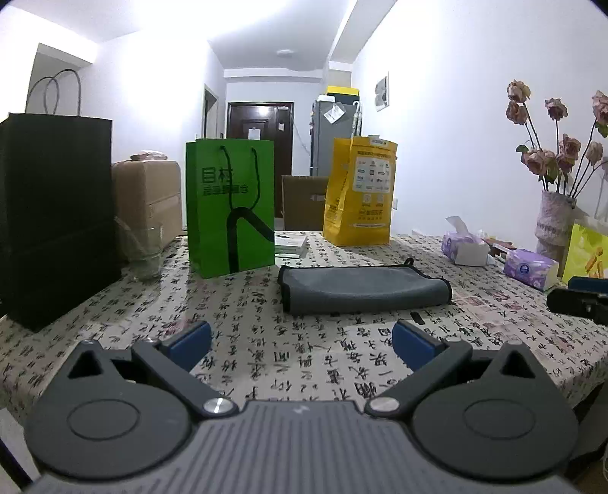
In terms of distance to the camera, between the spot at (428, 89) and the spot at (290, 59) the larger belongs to the spot at (290, 59).
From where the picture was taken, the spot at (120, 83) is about 2.3 m away.
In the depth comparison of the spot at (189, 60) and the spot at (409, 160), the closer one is the spot at (409, 160).
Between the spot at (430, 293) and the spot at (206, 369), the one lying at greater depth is the spot at (430, 293).
